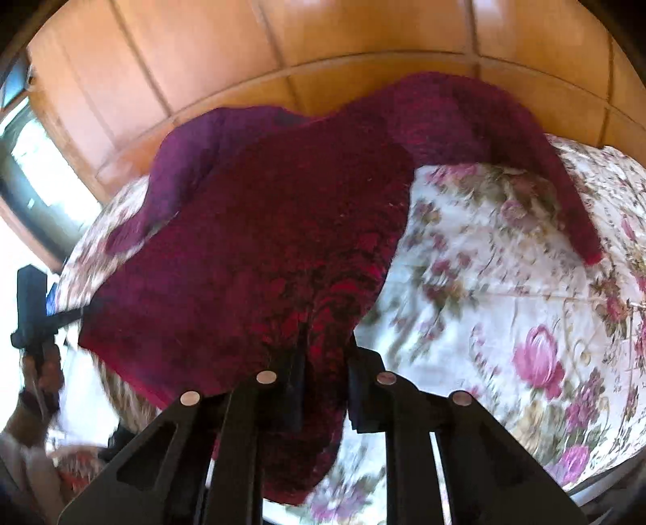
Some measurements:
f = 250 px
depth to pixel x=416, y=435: 5.1 centimeters.
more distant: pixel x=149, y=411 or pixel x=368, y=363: Pixel x=149, y=411.
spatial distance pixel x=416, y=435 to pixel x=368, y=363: 3.9 centimeters.
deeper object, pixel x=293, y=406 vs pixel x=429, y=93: Pixel x=429, y=93.
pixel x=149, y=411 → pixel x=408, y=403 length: 30.8 centimeters.
